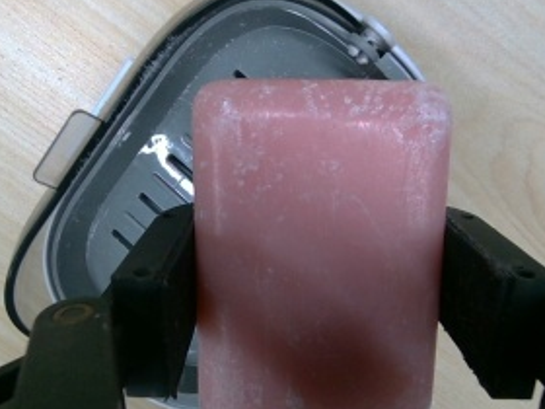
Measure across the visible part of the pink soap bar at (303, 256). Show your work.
Physical size ≈ 4.9 cm
Edge pixels: (197, 256), (440, 256)
Apparent size = 440 - 197 = 243 px
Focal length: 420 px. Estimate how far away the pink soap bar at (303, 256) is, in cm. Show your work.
Depth = focal length * physical size / apparent size = 420 * 4.9 / 243 = 8.5 cm
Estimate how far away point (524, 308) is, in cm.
7.0
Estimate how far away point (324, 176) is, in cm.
7.9
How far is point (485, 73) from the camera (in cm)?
15.1
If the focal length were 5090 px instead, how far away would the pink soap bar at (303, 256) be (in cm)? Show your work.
Depth = focal length * physical size / apparent size = 5090 * 4.9 / 243 = 102.6 cm
